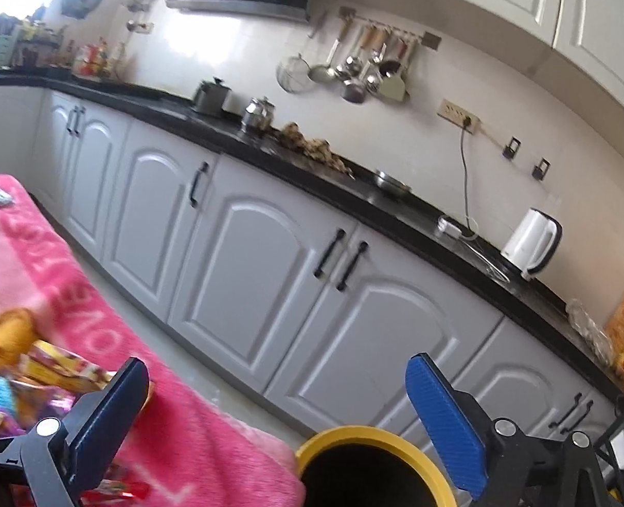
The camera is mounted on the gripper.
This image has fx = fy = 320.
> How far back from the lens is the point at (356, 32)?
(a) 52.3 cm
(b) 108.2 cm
b
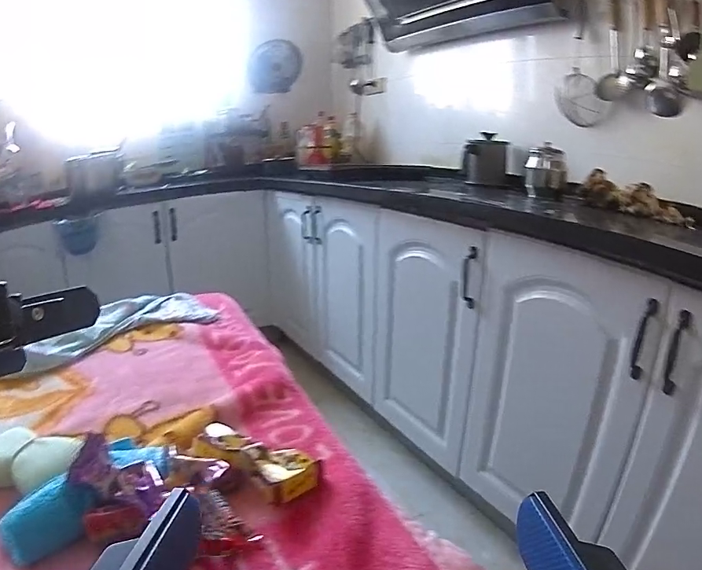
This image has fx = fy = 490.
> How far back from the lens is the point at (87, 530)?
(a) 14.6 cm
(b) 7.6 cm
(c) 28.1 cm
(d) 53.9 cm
c
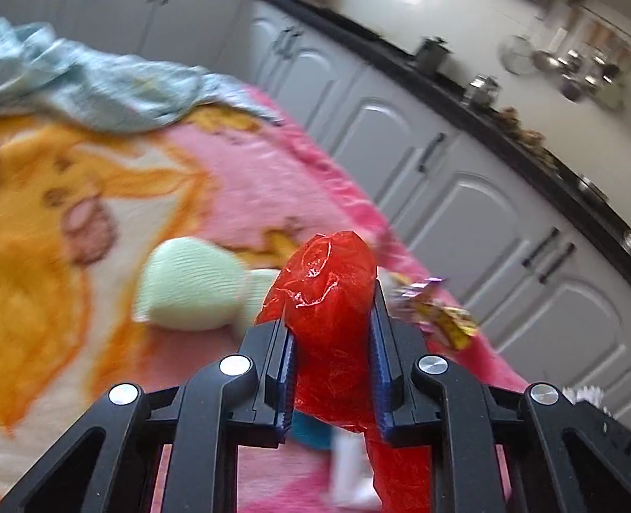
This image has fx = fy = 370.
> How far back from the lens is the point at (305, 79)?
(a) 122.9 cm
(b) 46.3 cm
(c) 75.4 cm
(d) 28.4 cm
a
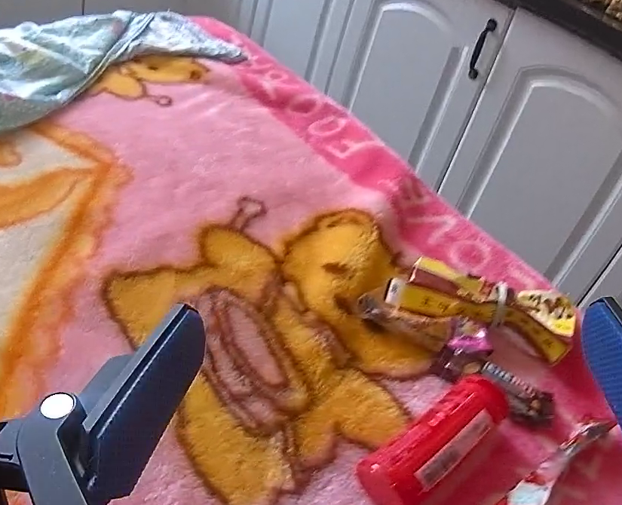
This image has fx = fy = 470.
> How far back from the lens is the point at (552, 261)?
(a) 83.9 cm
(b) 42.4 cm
a
